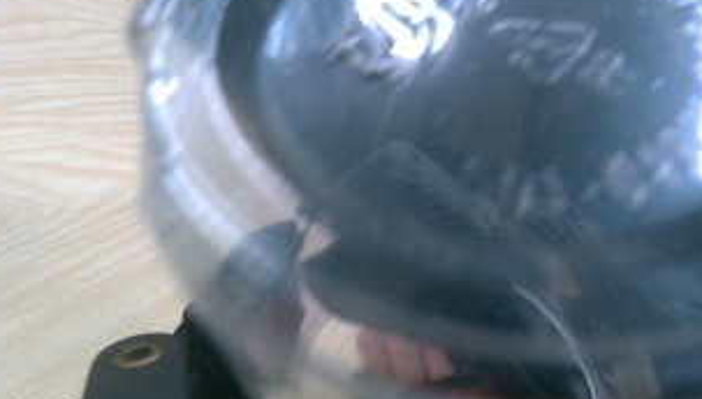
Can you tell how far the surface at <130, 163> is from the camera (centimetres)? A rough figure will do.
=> The depth is 33 cm.
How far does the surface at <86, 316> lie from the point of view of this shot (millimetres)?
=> It's 235 mm away.
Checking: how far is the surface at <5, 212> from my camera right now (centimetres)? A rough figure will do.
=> Depth: 24 cm.
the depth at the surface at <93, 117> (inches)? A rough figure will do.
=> Looks like 13 in.
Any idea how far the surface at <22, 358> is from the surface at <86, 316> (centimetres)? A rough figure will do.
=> 4 cm or so.
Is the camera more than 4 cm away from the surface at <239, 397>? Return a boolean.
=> true
